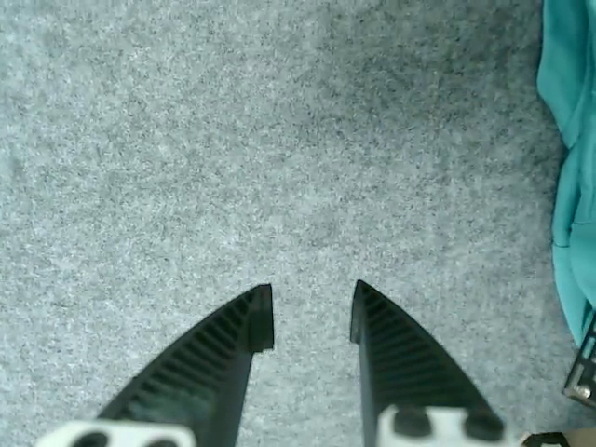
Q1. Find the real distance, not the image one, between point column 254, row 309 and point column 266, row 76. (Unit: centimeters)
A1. ~12 cm

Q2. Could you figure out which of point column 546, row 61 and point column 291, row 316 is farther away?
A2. It would be point column 291, row 316.

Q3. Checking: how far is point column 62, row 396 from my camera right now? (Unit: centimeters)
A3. 26 cm from the camera.

